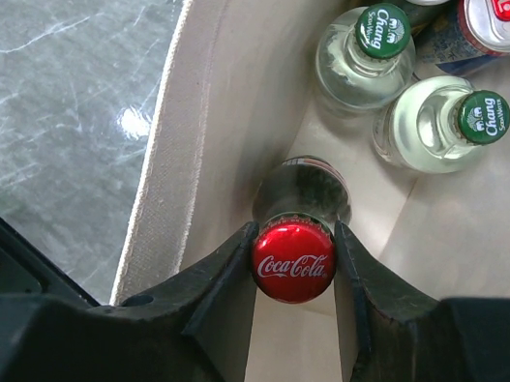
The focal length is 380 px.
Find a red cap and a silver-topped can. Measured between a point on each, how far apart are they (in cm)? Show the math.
Red cap: pixel (307, 249), depth ≈ 11.7 cm
Silver-topped can: pixel (502, 14), depth ≈ 21.7 cm
Gap in the image plane ≈ 16.3 cm
Depth gap = 21.7 - 11.7 = 10.0 cm
Distance = √(gap in the image plane² + depth gap²) = √(16.3² + 10.0²) = 19.1 cm
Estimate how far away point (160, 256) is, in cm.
11.7
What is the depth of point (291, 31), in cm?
20.4
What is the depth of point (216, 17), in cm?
11.2
